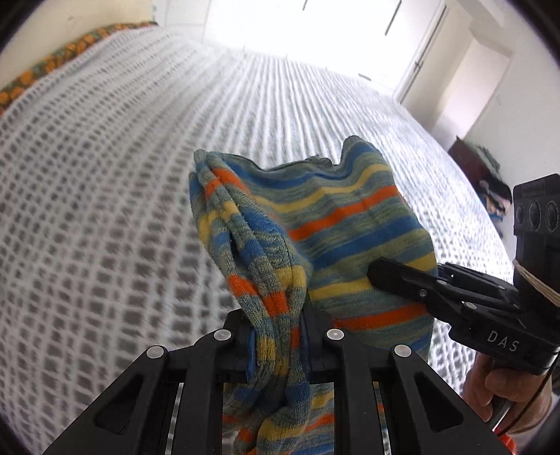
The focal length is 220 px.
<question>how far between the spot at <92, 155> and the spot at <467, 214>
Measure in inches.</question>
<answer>Around 42.6 inches, point to point.</answer>
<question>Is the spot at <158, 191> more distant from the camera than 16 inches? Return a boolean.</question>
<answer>false</answer>
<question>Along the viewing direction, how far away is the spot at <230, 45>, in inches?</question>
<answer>The depth is 56.4 inches.</answer>
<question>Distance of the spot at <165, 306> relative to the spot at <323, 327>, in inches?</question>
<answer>Somewhere around 8.2 inches.</answer>
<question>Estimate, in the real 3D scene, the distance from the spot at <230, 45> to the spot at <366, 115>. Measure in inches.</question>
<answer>roughly 59.1 inches</answer>
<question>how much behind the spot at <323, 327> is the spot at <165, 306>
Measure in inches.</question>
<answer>The spot at <165, 306> is farther by 5.2 inches.</answer>
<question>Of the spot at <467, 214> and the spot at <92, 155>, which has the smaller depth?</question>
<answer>The spot at <92, 155> sits closer.</answer>
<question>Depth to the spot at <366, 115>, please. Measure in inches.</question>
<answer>32.4 inches from the camera.</answer>
